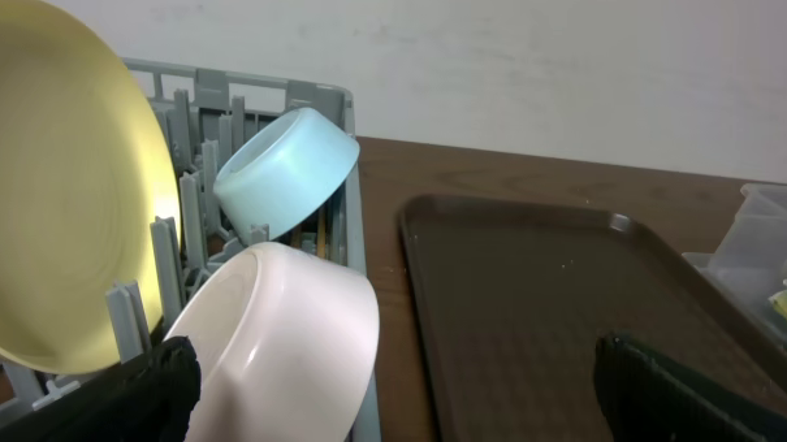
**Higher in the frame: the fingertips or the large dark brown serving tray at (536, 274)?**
the large dark brown serving tray at (536, 274)

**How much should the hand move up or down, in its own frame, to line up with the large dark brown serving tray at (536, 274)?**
down by 15.0cm

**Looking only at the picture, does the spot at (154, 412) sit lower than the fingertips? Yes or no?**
yes

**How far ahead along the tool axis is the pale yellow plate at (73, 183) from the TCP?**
approx. 14.2cm

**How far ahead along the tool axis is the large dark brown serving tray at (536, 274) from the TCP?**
approx. 24.7cm

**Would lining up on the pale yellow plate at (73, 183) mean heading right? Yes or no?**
no

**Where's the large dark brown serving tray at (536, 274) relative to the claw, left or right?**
right

